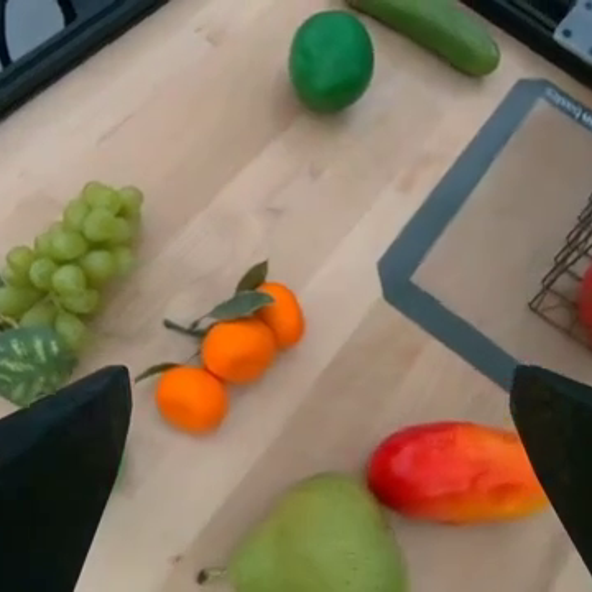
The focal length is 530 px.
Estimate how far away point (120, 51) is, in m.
0.432
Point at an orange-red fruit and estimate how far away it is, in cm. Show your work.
Location: (451, 471)
Edges: (457, 421), (457, 523)
Apparent size = 523 - 421 = 102 px
True size ~ 5.6 cm
Distance from the camera = focal length * true size / apparent size = 530 * 5.6 / 102 = 29.1 cm
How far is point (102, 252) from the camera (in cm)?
31.9
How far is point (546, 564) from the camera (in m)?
0.339
